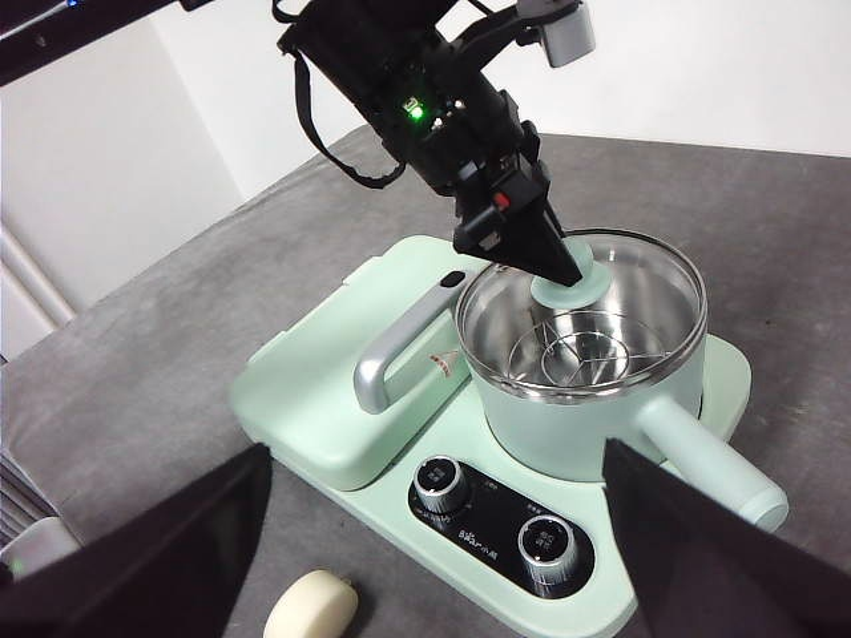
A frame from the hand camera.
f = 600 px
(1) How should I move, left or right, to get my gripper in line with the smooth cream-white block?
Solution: left
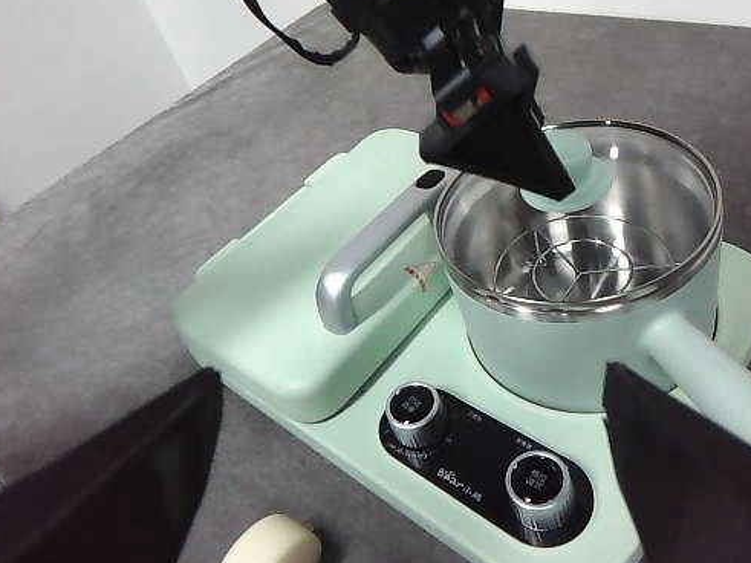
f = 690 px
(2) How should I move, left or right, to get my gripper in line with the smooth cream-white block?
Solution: left
